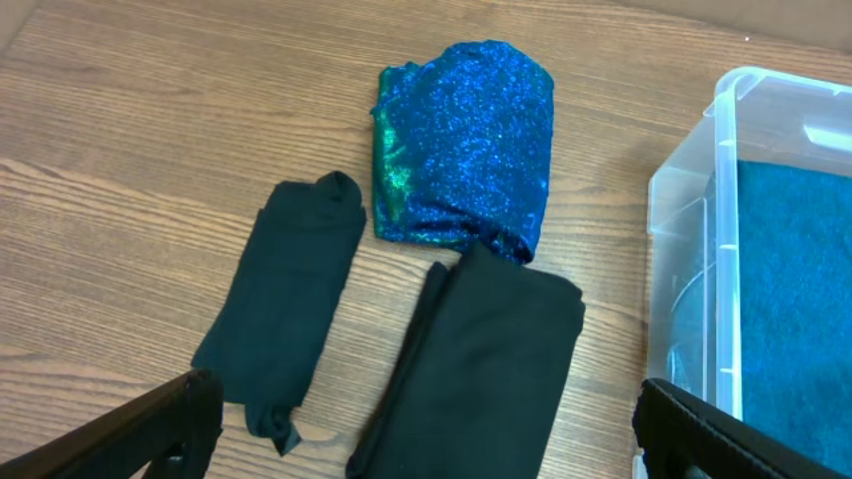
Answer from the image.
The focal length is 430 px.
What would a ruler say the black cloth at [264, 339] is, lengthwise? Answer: 186 millimetres
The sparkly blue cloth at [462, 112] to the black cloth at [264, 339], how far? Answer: 254 millimetres
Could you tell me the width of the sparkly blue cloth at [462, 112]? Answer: 158 millimetres
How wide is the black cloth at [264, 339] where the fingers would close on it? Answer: 88 millimetres
